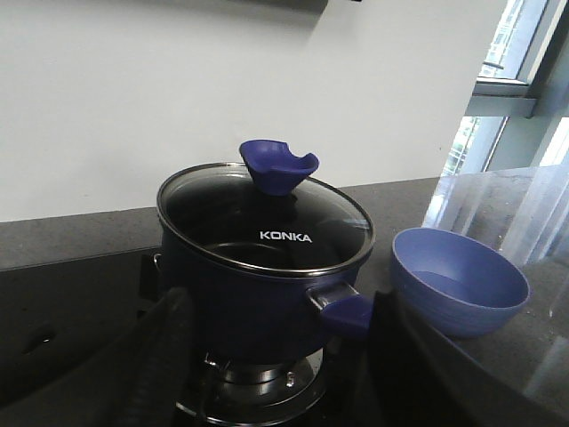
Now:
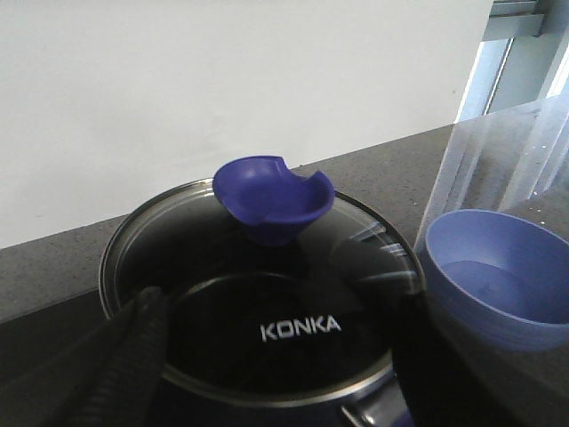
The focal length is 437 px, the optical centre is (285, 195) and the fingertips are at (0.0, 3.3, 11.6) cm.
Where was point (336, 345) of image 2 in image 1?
[307, 252]
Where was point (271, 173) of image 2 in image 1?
[278, 151]
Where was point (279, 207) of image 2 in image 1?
[281, 165]
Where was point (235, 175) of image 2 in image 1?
[254, 148]
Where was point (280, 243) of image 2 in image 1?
[279, 193]
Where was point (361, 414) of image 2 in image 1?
[319, 297]
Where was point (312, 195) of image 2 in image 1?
[303, 164]
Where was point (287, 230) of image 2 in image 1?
[284, 182]
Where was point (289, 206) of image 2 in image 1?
[287, 166]
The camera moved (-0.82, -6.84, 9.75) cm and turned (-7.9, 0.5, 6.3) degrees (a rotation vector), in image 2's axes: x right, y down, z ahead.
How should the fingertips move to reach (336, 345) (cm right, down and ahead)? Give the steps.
In image 1: (307, 252)
Lens distortion: small
Corrected for the turn = (307, 252) rotated by (7.9, -0.5, -6.3) degrees = (306, 189)
Shift in y = 189 - 345 = -156 px
Pixels from centre = 189 - 195 = -6 px
Depth = (focal length × move down - pixels from centre × move ahead) / shift = (437 × (-6.84) - (-6) × 9.75) / (-156) = (-2989.08 - (-58.5)) / (-156) = -2930.58 / (-156) = 18.8 cm
Right of the camera = (x - centre x) × depth / focal length = (336 - 285) × 18.8 / 437 = 2.2 cm
Down from the camera = (y - centre y) × depth / focal length = (345 - 195) × 18.8 / 437 = 6.5 cm
From the fingertips = (right, down, depth) - fingertips = (2.2, 6.5, 18.8) - (0.0, 3.3, 11.6) = (2.2, 3.2, 7.2) cm
Between the fingers? no
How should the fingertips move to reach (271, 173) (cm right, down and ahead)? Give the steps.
In image 1: (278, 151)
Lens distortion: small
Corrected for the turn = (278, 151) rotated by (7.9, -0.5, -6.3) degrees = (266, 90)
Shift in y = 90 - 173 = -83 px
Pixels from centre = 90 - 195 = -105 px
Depth = (focal length × move down - pixels from centre × move ahead) / shift = (437 × (-6.84) - (-105) × 9.75) / (-83) = (-2989.08 - (-1023.75)) / (-83) = -1965.33 / (-83) = 23.7 cm
Right of the camera = (x - centre x) × depth / focal length = (271 - 285) × 23.7 / 437 = -0.8 cm
Down from the camera = (y - centre y) × depth / focal length = (173 - 195) × 23.7 / 437 = -1.2 cm
From the fingertips = (right, down, depth) - fingertips = (-0.8, -1.2, 23.7) - (0.0, 3.3, 11.6) = (-0.8, -4.5, 12.1) cm
Between the fingers? no
